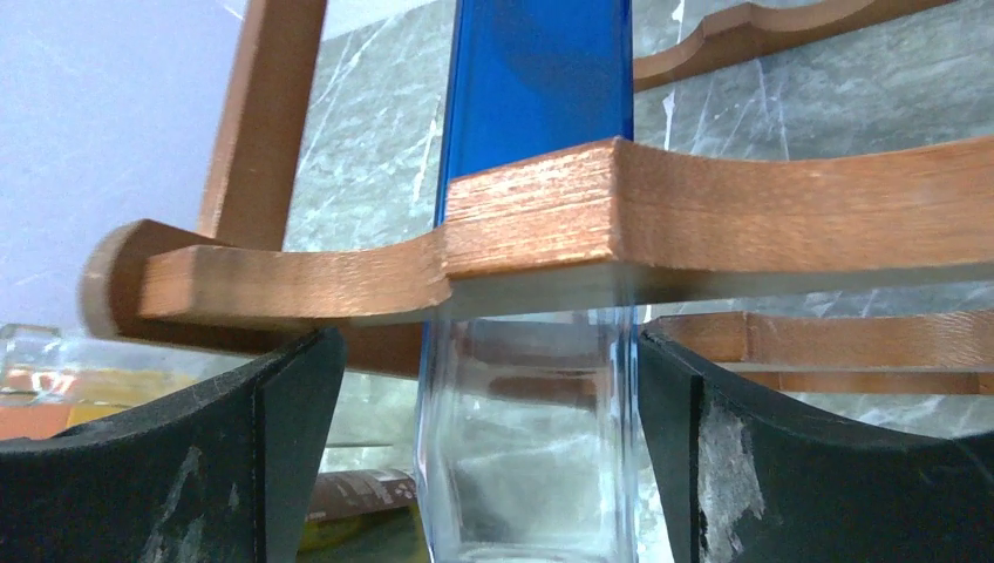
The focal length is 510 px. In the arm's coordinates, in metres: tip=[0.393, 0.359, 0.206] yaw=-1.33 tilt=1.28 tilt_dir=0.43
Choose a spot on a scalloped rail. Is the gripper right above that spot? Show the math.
Scalloped rail: at (747, 32)
Where the gripper would land: (486, 343)
Error right in the picture ≈ 0.079 m
Error up in the picture ≈ 0.209 m
Picture right, in the arm's axes = (cos(yaw), sin(yaw)) = (cos(-1.33), sin(-1.33)) = (0.238, -0.971)
Picture up, in the arm's axes = (-sin(yaw), cos(yaw)) = (0.971, 0.238)
Move = error right × picture right + error up × picture up = 0.079 × (0.238, -0.971) + 0.209 × (0.971, 0.238) = (0.222, -0.027) m
Goal = tip + move = (0.393, 0.359) + (0.222, -0.027) = (0.615, 0.332) m
Distance to move = √(0.222² + (-0.027)²) = 0.224 m
Lined up (within 0.02 m)? 0.224 ≥ 0.02, so no
